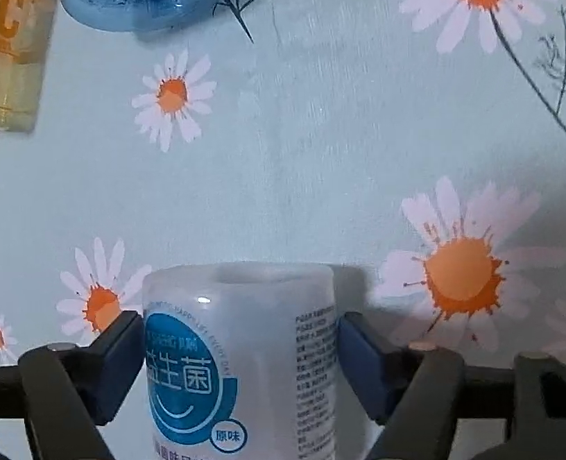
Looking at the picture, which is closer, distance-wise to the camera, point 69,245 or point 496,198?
point 496,198

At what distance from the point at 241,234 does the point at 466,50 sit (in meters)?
0.105

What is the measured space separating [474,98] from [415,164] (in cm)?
3.0

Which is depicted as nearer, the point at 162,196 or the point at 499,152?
the point at 499,152

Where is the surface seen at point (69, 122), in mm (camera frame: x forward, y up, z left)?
(224, 50, 99)

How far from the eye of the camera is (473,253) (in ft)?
0.536

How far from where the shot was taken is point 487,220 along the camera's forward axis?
0.161m

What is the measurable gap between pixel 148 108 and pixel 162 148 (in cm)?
1.9

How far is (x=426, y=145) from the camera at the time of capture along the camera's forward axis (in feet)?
0.548

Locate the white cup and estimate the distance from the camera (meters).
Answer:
[241,364], 0.125 meters

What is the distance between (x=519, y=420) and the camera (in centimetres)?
6.8

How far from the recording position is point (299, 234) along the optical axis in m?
0.186

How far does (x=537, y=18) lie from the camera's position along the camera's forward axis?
0.149 m

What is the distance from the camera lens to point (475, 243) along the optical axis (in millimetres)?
163

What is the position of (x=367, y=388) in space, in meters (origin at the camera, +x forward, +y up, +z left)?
(0.111, -0.035, -0.019)

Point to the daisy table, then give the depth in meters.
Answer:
(368, 135), 0.174 meters

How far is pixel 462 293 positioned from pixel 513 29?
0.090m

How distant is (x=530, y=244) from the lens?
15.6 centimetres

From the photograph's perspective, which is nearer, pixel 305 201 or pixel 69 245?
pixel 305 201
